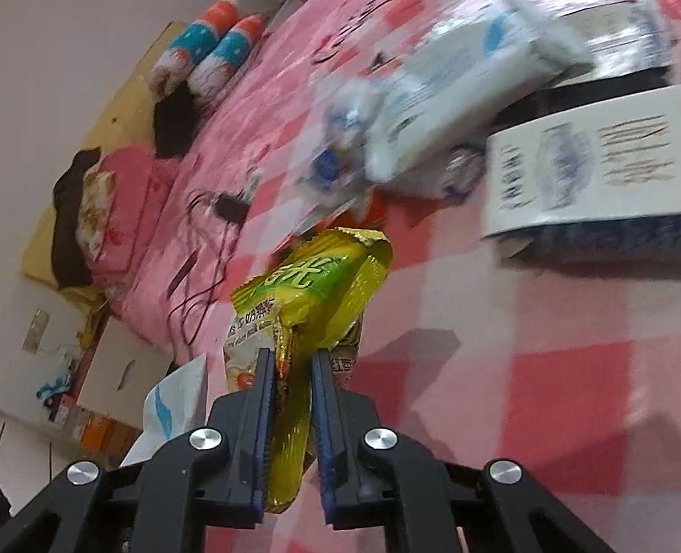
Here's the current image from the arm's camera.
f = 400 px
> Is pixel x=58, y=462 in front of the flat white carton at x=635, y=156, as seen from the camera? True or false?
False.
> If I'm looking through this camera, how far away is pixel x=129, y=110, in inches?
Approximately 79.6in.
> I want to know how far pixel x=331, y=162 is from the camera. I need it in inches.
Approximately 10.4in.
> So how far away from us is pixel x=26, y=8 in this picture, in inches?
Approximately 60.6in.
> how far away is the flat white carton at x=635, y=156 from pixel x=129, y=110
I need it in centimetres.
Approximately 253.2cm.
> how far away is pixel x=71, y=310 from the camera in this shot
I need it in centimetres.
Approximately 189.3cm.
